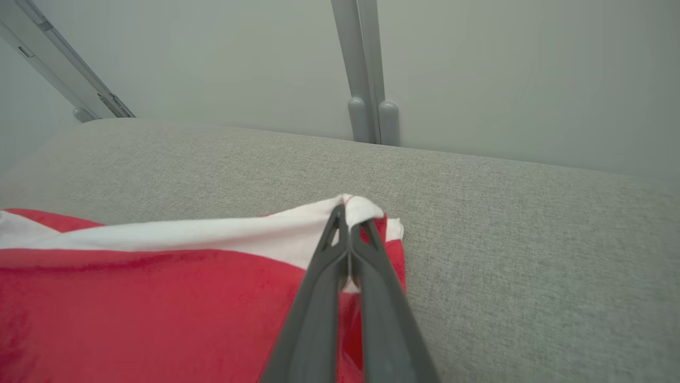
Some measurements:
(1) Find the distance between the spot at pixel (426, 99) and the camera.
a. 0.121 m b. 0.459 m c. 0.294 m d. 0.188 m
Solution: b.
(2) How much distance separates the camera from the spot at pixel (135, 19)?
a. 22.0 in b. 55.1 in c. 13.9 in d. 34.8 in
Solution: a.
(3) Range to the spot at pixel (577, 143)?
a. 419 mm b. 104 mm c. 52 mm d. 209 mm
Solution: a.
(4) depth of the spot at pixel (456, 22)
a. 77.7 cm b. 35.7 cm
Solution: b.
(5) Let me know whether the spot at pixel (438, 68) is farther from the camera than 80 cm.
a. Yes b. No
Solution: b.
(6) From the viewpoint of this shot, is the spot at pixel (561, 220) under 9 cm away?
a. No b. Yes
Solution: a.
